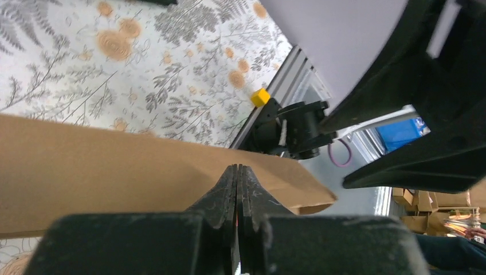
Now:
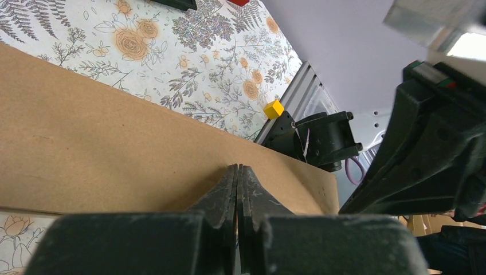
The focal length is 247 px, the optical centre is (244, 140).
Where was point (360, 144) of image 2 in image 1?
[334, 132]
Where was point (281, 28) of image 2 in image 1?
[270, 12]
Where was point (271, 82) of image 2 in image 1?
[258, 69]
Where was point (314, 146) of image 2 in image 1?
[292, 135]
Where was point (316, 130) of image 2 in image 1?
[294, 120]
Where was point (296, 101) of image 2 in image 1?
[285, 87]
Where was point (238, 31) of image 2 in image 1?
[223, 20]
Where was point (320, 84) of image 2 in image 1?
[311, 67]
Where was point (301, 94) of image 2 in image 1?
[290, 79]
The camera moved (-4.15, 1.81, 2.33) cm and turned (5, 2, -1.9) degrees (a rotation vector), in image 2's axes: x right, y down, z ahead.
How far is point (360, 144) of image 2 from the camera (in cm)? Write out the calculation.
Same point in image 1: (334, 132)
Lens distortion: small
With the camera's turn undone = (334, 132) rotated by (-5, -2, 1.9) degrees = (324, 156)
Parallax in x = 324 − 360 = -36 px
Pixels from centre = 324 − 244 = 80 px
Depth = (focal length × move right − pixels from centre × move ahead) / parallax = (247 × (-4.15) − 80 × 2.33) / (-36) = (-1025.05 − 186.4) / (-36) = -1211.45 / (-36) = 33.7 cm
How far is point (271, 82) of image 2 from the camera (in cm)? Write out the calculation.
Same point in image 1: (258, 69)
Lens distortion: small
With the camera's turn undone = (258, 69) rotated by (-5, -2, 1.9) degrees = (251, 92)
Parallax in x = 251 − 271 = -20 px
Pixels from centre = 251 − 244 = 7 px
Depth = (focal length × move right − pixels from centre × move ahead) / parallax = (247 × (-4.15) − 7 × 2.33) / (-20) = (-1025.05 − 16.31) / (-20) = -1041.36 / (-20) = 52.1 cm
